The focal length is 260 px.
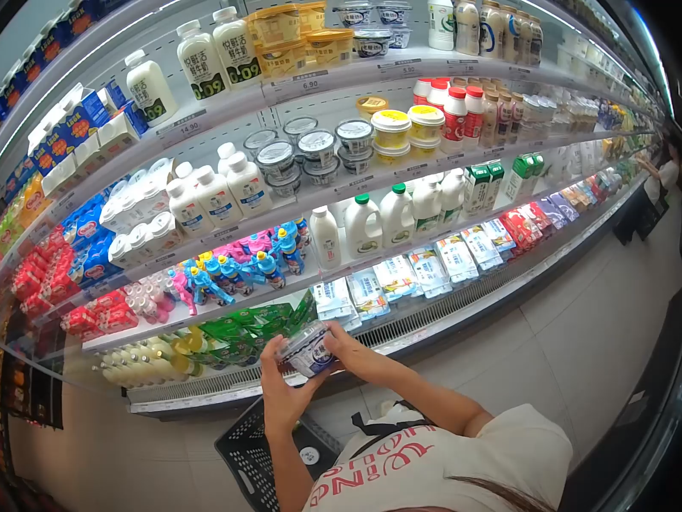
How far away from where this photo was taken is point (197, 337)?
98.5 centimetres

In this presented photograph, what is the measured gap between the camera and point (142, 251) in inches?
20.06

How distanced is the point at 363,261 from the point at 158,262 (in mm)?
637

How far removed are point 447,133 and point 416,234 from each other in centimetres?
37.4

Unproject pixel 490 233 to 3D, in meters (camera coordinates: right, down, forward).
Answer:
(0.722, -0.107, 1.107)

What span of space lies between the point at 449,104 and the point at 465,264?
2.218ft

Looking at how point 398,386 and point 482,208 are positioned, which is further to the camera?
point 482,208

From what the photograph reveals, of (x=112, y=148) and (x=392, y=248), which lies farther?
(x=392, y=248)

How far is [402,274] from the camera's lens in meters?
1.009

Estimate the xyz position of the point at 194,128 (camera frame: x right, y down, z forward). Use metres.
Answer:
(-0.246, -0.222, 0.360)

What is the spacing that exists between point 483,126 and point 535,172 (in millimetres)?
488

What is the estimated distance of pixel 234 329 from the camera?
1.028 metres

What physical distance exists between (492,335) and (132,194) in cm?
190.3

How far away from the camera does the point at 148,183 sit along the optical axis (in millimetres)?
477

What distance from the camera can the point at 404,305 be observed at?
3.565 ft

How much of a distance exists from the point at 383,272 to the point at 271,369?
2.490 ft

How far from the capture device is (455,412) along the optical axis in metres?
0.361

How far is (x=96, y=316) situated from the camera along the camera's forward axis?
0.754m

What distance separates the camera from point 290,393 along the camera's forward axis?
0.343 m

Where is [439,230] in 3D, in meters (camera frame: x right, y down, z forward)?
(0.365, -0.091, 0.915)

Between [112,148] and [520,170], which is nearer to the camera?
[112,148]
